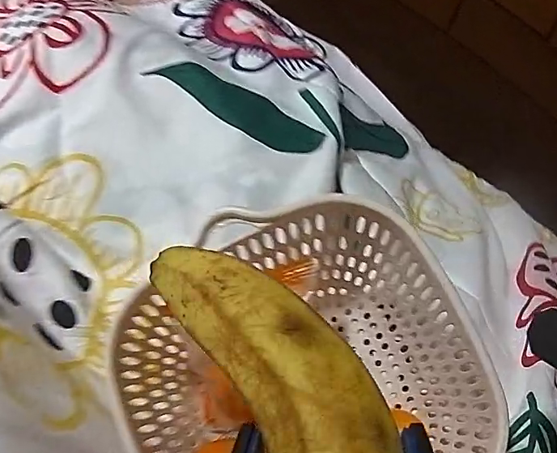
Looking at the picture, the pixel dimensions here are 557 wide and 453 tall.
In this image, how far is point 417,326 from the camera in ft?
0.839

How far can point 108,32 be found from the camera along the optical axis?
0.406 meters

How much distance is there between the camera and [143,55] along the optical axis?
0.400 metres

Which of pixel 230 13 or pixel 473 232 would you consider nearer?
pixel 473 232

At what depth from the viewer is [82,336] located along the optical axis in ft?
0.900

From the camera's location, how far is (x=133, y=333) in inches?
9.42

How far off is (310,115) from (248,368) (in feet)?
1.080

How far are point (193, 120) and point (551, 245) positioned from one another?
0.351 metres

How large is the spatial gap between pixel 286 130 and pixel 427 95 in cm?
152.9

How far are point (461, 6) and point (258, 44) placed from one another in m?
1.516

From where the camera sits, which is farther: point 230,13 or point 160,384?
point 230,13

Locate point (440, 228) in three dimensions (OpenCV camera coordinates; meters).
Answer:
(0.125, -0.001, 0.376)

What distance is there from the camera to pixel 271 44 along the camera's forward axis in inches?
20.56

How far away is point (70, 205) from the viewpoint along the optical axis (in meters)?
0.323

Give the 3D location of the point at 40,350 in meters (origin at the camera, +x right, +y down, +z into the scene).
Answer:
(-0.126, 0.060, 0.235)

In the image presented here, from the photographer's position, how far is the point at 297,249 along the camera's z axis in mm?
260

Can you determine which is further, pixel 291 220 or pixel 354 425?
pixel 291 220

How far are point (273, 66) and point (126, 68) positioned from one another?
0.500ft

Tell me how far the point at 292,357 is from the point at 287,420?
1.5 cm

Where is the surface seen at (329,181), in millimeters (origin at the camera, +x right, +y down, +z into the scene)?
(35, -32, 348)

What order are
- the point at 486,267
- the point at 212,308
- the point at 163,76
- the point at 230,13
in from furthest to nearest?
the point at 230,13
the point at 163,76
the point at 486,267
the point at 212,308

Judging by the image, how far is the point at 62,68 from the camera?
1.244 feet

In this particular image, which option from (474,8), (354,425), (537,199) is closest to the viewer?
(354,425)
